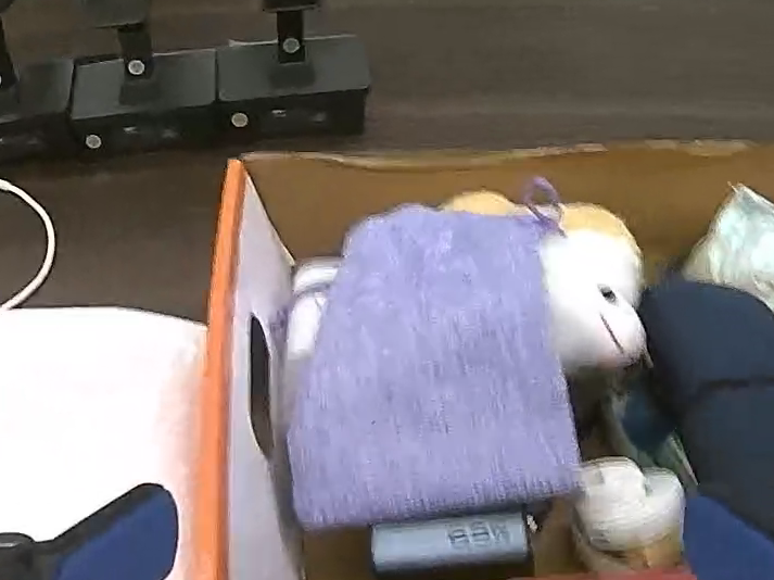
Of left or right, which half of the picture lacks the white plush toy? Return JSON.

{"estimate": "left"}

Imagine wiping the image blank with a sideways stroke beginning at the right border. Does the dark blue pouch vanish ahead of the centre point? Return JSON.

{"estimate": "yes"}

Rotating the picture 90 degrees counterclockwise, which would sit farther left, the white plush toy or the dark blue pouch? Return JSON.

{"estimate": "the white plush toy"}

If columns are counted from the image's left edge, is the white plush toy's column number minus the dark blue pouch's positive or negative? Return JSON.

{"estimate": "negative"}

